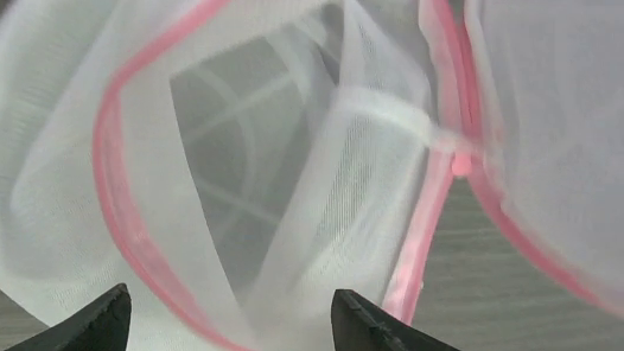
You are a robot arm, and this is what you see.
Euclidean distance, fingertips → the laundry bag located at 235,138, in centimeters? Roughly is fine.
9
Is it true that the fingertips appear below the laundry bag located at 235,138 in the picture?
yes
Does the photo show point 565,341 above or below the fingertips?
below
